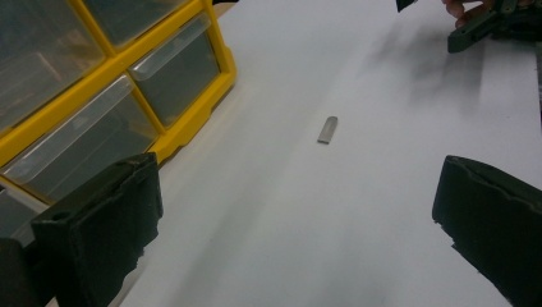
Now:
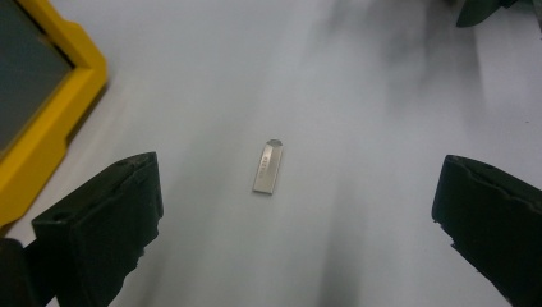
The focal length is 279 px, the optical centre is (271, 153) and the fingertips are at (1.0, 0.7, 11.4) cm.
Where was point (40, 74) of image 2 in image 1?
[206, 73]
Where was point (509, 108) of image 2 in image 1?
[496, 108]
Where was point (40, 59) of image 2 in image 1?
[208, 65]
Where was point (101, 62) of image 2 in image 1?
[235, 69]
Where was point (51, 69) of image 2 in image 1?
[210, 72]
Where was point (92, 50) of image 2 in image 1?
[232, 63]
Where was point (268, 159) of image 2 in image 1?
[328, 127]
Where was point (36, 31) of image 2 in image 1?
[211, 52]
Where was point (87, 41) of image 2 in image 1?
[231, 58]
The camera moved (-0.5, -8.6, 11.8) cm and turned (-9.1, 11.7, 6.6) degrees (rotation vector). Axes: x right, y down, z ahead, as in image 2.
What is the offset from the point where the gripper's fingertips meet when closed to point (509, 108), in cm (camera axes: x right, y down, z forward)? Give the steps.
Same point in image 1: (496, 108)
Lens distortion: small
With the camera's turn undone = (496, 108) rotated by (9.1, -11.7, -6.6) degrees = (413, 49)
Disparity in x = 413 - 509 = -96 px
Pixels from centre = 413 - 271 = 142 px
Depth = (focal length * move right - pixels from centre * move ahead) / disparity = (279 * (-0.5) - 142 * 11.8) / (-96) = (-139.5 - 1675.6) / (-96) = -1815.1 / (-96) = 18.9 cm
Right of the camera ≈ 16.4 cm
Down from the camera ≈ -3.2 cm
From the fingertips = (right, down, depth) - fingertips = (16.4, -3.2, 18.9) - (1.0, 0.7, 11.4) = (15.4, -3.9, 7.5) cm
Between the fingers? no
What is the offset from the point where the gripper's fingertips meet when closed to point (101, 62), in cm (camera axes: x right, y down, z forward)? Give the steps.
Same point in image 1: (235, 69)
Lens distortion: small
With the camera's turn undone = (235, 69) rotated by (9.1, -11.7, -6.6) degrees = (157, 20)
Disparity in x = 157 - 101 = 56 px
Pixels from centre = 157 - 271 = -114 px
Depth = (focal length * move right - pixels from centre * move ahead) / disparity = (279 * (-0.5) - (-114) * 11.8) / 56 = (-139.5 - (-1345.2)) / 56 = 1205.7 / 56 = 21.5 cm
Right of the camera ≈ -13.2 cm
Down from the camera ≈ -7.2 cm
From the fingertips = (right, down, depth) - fingertips = (-13.2, -7.2, 21.5) - (1.0, 0.7, 11.4) = (-14.2, -7.9, 10.1) cm
Between the fingers? no
